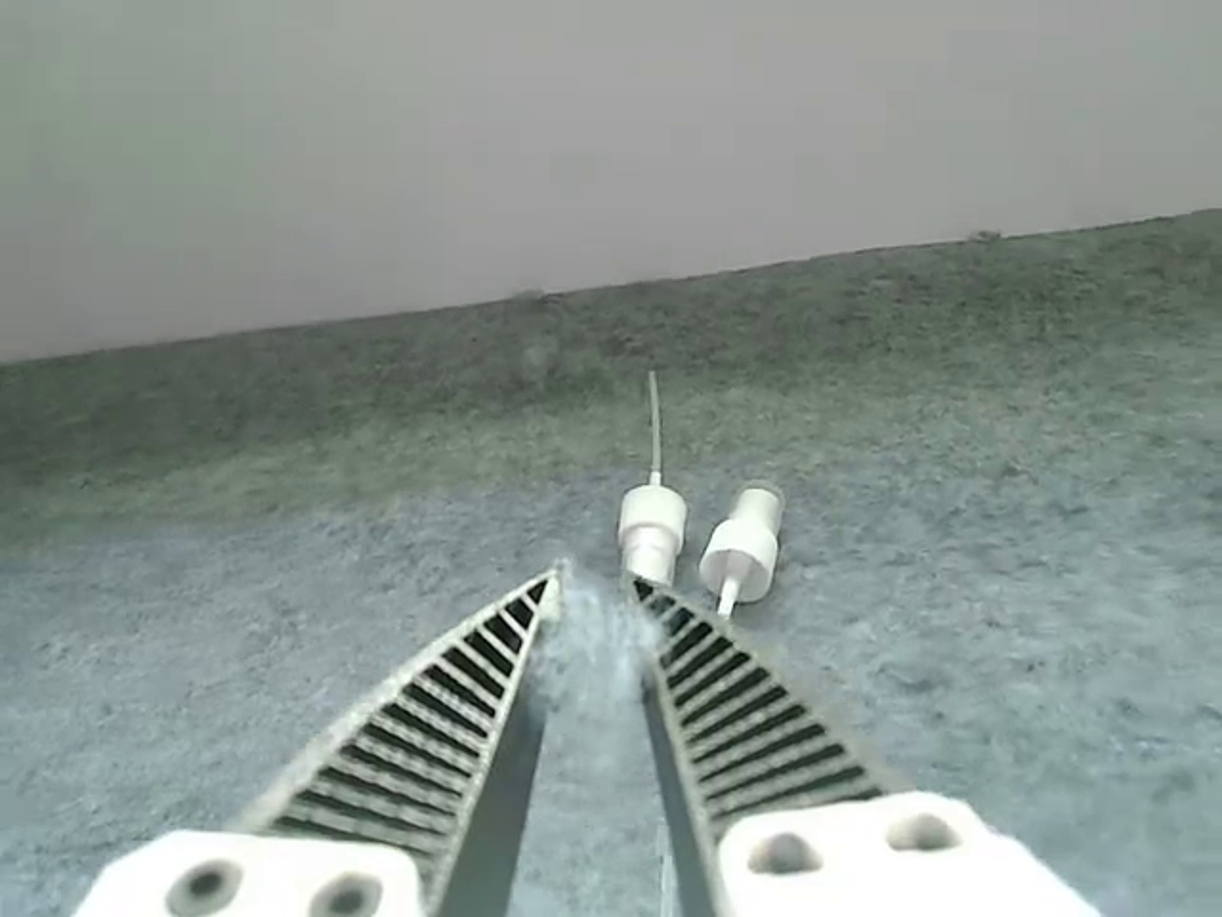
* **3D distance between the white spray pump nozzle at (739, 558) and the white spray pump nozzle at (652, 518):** 34 millimetres
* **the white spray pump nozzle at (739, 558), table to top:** 21 millimetres
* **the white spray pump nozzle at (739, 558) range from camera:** 270 millimetres
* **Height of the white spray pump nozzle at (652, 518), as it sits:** 21 millimetres
